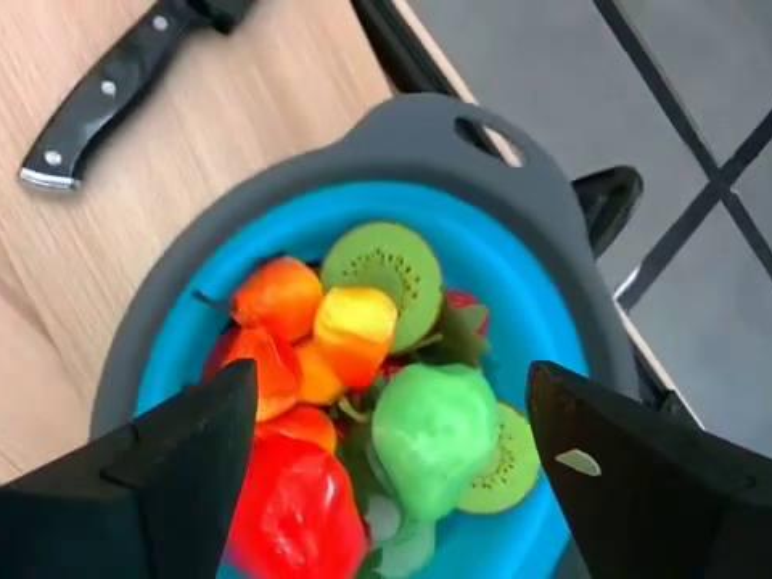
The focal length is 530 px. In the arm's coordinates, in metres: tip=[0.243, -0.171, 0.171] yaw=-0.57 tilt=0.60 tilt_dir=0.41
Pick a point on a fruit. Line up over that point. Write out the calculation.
Fruit: pixel (354, 333)
Spot straight below the gripper: (300, 372)
Error right in the picture: about 0.016 m
Error up in the picture: about 0.012 m
Picture right, in the arm's axes = (cos(yaw), sin(yaw)) = (cos(-0.57), sin(-0.57)) = (0.842, -0.540)
Picture up, in the arm's axes = (-sin(yaw), cos(yaw)) = (0.540, 0.842)
Move = error right * picture right + error up * picture up = 0.016 * (0.842, -0.540) + 0.012 * (0.540, 0.842) = (0.020, 0.001) m
New position = tip + move = (0.243, -0.171) + (0.020, 0.001) = (0.263, -0.170) m
Length of the move = sqrt(0.020^2 + 0.001^2) = 0.02002 m
Lined up before the move (within 0.02 m)? 0.02002 >= 0.02, so no
